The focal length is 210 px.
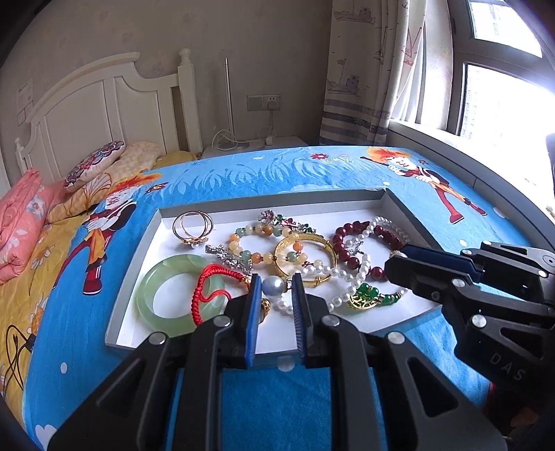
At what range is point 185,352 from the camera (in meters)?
0.066

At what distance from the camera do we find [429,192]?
0.316m

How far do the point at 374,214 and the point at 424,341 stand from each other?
0.566ft

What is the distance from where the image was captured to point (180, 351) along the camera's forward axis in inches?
2.59

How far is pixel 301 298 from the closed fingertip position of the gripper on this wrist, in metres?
0.036

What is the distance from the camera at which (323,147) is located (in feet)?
1.589

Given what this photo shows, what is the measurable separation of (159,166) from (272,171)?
2.420 ft

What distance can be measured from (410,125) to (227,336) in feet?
2.693

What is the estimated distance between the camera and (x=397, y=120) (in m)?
0.626

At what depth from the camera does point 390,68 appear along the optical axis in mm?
470

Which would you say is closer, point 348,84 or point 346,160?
point 346,160

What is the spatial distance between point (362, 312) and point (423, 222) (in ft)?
0.589

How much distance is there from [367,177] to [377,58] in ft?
2.062

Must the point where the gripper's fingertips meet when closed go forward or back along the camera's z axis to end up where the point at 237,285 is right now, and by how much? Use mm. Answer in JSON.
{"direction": "forward", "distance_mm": 47}

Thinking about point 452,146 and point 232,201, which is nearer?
point 232,201

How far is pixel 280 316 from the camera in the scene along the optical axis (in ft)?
0.511

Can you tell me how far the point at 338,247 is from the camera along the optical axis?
0.202m

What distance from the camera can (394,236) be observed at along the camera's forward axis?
207 millimetres

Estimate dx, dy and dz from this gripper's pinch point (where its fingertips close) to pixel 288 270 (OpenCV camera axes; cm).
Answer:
(1.0, 0.1, 5.0)

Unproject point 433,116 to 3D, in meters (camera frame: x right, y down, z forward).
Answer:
(0.679, -0.485, 0.652)

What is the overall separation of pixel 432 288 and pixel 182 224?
0.251m

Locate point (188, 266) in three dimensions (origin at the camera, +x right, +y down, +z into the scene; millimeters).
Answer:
(-81, 35, 183)

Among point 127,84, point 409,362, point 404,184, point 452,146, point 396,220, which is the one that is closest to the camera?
point 409,362

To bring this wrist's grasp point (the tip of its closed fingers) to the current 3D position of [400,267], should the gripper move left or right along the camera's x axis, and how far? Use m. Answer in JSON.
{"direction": "right", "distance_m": 0.071}

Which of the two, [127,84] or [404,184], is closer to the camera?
[404,184]

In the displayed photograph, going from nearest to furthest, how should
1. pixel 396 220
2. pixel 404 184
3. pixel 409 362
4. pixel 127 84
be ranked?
1. pixel 409 362
2. pixel 396 220
3. pixel 404 184
4. pixel 127 84

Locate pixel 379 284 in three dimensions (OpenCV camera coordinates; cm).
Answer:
(9.3, 5.1, 17.4)
